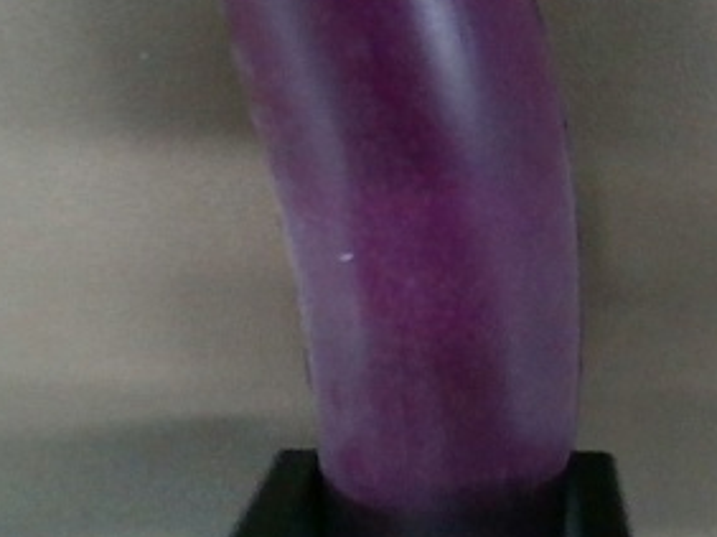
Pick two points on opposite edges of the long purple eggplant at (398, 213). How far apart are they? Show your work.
True span ≈ 3.8 cm
Edge pixels: (286, 231), (569, 186)
Span in pixels = √((569 − 286)² + (231 − 186)²) = 287 px
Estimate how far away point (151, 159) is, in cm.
15.0
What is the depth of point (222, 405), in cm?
16.4
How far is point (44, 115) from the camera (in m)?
0.146
